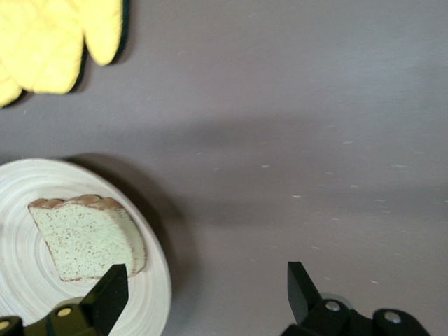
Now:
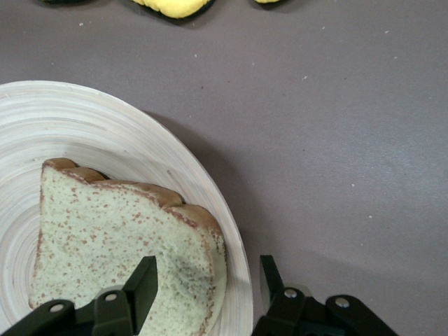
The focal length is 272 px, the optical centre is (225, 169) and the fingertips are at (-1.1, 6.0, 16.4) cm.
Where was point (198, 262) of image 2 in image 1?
[113, 226]
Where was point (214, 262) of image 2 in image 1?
[120, 223]
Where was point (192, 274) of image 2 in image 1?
[114, 233]
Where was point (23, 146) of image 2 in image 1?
[17, 200]
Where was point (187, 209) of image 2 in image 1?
[99, 202]
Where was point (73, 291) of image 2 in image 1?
[76, 264]
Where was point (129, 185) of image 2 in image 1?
[70, 201]
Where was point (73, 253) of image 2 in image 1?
[65, 246]
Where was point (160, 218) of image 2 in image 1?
[89, 212]
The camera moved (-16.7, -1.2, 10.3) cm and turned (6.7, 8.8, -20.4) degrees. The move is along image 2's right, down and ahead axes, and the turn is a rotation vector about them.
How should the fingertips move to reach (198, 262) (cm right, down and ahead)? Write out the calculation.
Same point in image 1: (113, 226)
Lens distortion: small
With the camera's turn undone = (113, 226) rotated by (-6.7, -8.8, 20.4) degrees = (37, 210)
Parallax in x = 37 - 198 = -161 px
Pixels from centre = 37 - 225 = -188 px
Depth = (focal length * move right - pixels from centre * move ahead) / parallax = (272 * (-16.7) - (-188) * 10.3) / (-161) = (-4542.4 - (-1936.4)) / (-161) = -2606 / (-161) = 16.2 cm
Right of the camera = (x - centre x) * depth / focal length = (198 - 225) * 16.2 / 272 = -1.6 cm
Down from the camera = (y - centre y) * depth / focal length = (262 - 169) * 16.2 / 272 = 5.5 cm
From the fingertips = (right, down, depth) - fingertips = (-1.6, 5.5, 16.2) - (-1.1, 6.0, 16.4) = (-0.5, -0.5, -0.2) cm
Is that point where the fingertips would close? yes
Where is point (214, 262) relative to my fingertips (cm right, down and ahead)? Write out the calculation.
Same point in image 1: (120, 223)
Lens distortion: small
With the camera's turn undone = (120, 223) rotated by (-6.7, -8.8, 20.4) degrees = (46, 209)
Parallax in x = 46 - 214 = -168 px
Pixels from centre = 46 - 225 = -179 px
Depth = (focal length * move right - pixels from centre * move ahead) / parallax = (272 * (-16.7) - (-179) * 10.3) / (-168) = (-4542.4 - (-1843.7)) / (-168) = -2698.7 / (-168) = 16.1 cm
Right of the camera = (x - centre x) * depth / focal length = (214 - 225) * 16.1 / 272 = -0.7 cm
Down from the camera = (y - centre y) * depth / focal length = (262 - 169) * 16.1 / 272 = 5.5 cm
From the fingertips = (right, down, depth) - fingertips = (-0.7, 5.5, 16.1) - (-1.1, 6.0, 16.4) = (0.4, -0.5, -0.3) cm
Is that point where the fingertips would close? yes
